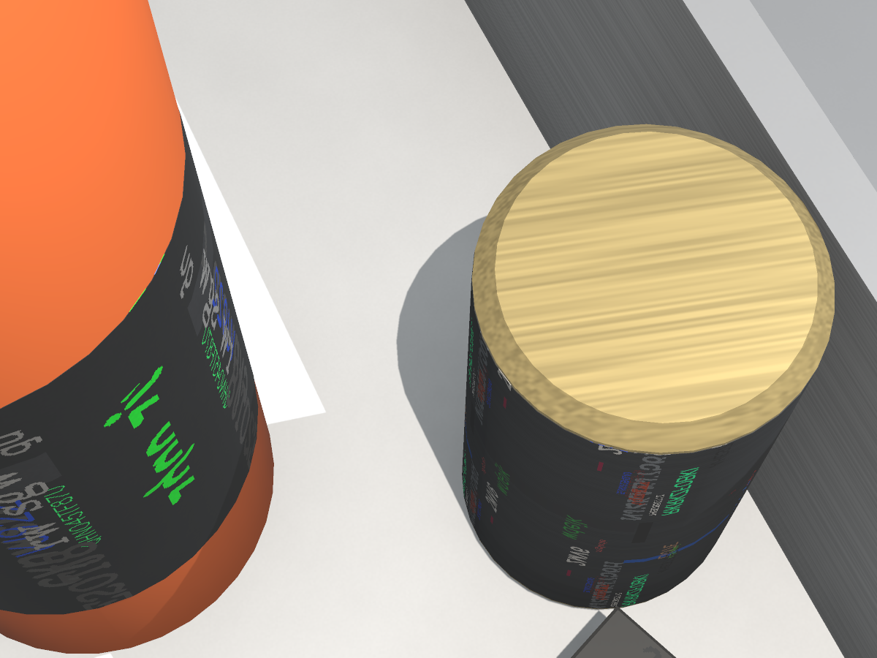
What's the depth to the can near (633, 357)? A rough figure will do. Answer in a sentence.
The depth is 28cm.
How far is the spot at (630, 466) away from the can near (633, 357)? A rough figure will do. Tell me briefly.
Best guess: 2cm.
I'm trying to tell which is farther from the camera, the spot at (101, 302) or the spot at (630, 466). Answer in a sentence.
The more distant is the spot at (630, 466).
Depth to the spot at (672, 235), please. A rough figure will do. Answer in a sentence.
That's 29cm.
